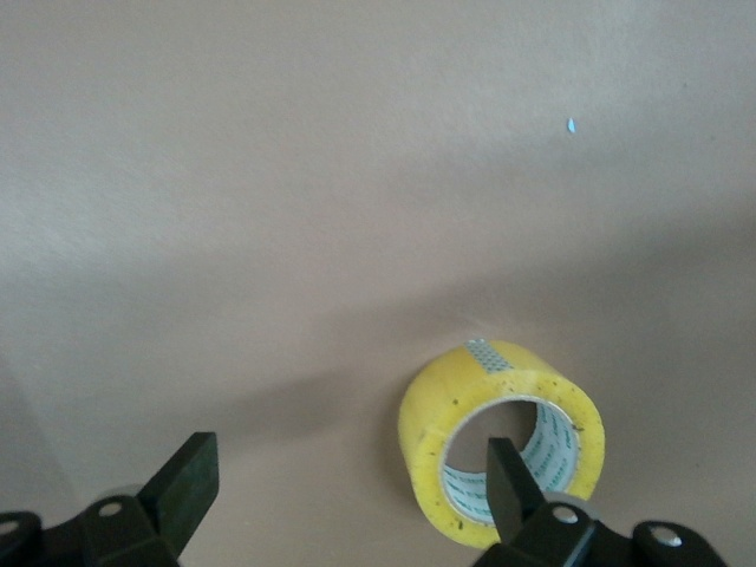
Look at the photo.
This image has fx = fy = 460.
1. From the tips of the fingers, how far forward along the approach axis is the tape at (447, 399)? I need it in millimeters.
74 mm
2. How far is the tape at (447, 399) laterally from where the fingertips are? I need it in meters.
0.044 m to the right
